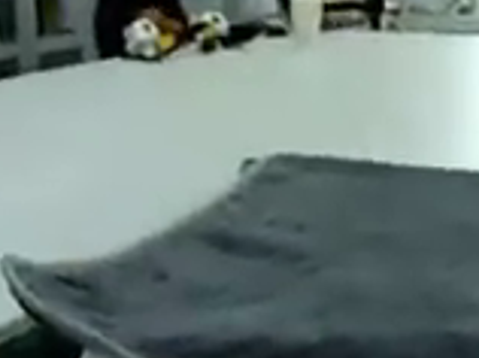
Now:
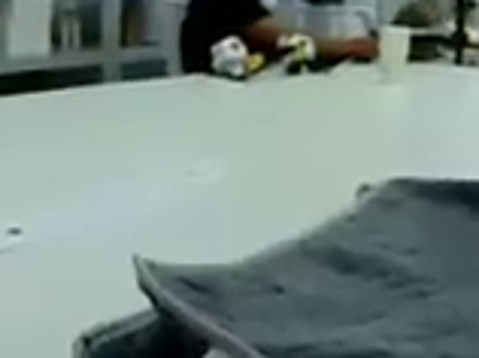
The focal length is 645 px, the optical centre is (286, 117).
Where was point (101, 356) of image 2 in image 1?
out of view
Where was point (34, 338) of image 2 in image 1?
out of view
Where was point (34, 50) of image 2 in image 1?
out of view
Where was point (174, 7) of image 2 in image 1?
out of view
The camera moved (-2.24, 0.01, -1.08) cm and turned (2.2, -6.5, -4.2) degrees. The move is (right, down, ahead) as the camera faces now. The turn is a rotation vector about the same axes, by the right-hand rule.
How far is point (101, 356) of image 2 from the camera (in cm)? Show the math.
Same point in image 1: out of view, so can't triangulate
Depth ≈ 24.3 cm
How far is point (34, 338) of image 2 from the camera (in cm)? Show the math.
Same point in image 1: out of view, so can't triangulate
Depth ≈ 28.7 cm
